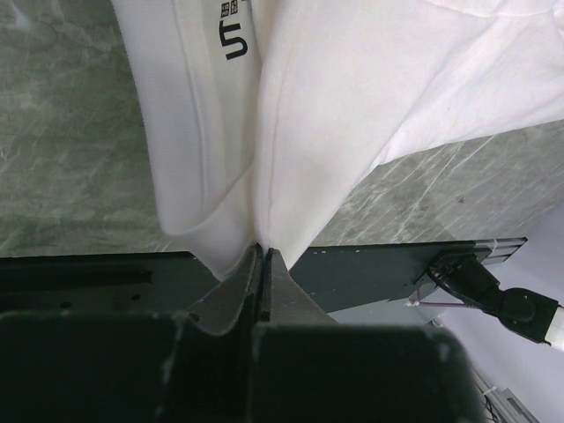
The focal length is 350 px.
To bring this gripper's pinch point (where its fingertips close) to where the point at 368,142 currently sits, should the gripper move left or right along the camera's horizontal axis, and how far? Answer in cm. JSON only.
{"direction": "right", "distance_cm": 5.8}

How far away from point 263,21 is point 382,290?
431 millimetres

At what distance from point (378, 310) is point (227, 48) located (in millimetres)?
508

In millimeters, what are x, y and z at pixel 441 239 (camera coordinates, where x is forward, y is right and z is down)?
(470, 219, 35)

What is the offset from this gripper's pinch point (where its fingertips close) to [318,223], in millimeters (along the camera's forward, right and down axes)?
(26, 25, -13)

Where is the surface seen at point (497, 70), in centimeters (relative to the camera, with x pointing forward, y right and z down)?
(23.6, 15.0, -9.9)

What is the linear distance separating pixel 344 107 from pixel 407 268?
35.0 centimetres

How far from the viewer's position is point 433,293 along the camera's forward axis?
2.090 ft

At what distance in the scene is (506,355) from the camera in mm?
763

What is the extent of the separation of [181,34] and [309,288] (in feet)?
0.954

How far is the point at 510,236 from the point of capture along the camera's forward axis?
65.2 cm

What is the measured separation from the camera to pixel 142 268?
226 mm

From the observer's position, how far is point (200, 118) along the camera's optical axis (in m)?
0.143

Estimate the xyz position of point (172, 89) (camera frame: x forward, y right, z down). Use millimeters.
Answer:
(134, -42, -49)

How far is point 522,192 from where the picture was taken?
1.616ft

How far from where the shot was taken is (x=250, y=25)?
0.142 meters

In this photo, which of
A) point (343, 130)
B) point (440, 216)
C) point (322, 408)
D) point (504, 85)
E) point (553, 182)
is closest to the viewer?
point (322, 408)

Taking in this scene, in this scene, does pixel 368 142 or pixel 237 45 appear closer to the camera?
pixel 237 45

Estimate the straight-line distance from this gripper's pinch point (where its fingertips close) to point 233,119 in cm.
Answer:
6.1

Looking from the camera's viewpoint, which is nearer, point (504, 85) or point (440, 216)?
point (504, 85)

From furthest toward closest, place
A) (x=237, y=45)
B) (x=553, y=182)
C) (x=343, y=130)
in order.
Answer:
1. (x=553, y=182)
2. (x=343, y=130)
3. (x=237, y=45)

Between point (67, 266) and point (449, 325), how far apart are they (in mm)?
896

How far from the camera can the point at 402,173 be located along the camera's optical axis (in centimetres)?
29.8

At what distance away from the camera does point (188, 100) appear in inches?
5.44

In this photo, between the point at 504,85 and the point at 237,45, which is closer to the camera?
the point at 237,45

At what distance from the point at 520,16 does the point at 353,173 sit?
0.475 feet

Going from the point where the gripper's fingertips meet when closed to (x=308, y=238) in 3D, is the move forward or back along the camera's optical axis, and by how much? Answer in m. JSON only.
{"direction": "forward", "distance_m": 0.024}
